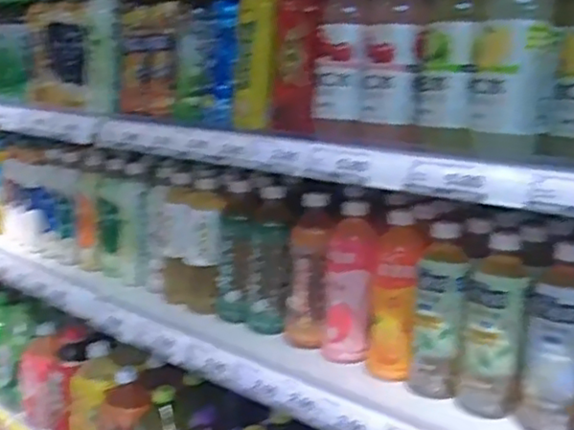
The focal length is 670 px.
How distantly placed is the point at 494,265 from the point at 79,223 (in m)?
0.79

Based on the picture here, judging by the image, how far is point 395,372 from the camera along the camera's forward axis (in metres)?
0.86

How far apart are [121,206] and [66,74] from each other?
0.805ft

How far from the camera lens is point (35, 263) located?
4.125ft

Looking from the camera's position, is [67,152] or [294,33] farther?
[67,152]

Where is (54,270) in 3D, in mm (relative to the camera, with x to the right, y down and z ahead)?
(-424, 101, 1206)

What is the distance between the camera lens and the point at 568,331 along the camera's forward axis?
2.309ft

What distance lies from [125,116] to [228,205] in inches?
8.18

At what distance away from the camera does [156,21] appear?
0.98 meters

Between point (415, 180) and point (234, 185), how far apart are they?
1.251ft

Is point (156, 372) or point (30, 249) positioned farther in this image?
point (30, 249)

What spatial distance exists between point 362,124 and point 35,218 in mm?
791

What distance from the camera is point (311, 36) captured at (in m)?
0.79

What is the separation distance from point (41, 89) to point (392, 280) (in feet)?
2.36

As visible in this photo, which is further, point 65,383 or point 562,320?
point 65,383

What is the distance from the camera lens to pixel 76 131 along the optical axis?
106.4 cm

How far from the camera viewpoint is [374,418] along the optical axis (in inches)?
30.09

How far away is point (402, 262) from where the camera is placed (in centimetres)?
82.7

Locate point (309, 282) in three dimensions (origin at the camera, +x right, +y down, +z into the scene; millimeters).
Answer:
(32, 94, 924)

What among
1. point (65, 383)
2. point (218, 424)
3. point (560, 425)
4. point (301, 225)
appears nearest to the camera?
point (560, 425)

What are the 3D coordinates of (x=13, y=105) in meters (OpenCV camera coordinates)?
(-0.484, -0.194, 1.177)

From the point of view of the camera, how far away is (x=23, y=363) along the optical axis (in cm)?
130.2

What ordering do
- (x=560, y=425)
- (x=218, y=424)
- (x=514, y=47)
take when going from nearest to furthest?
(x=514, y=47) < (x=560, y=425) < (x=218, y=424)
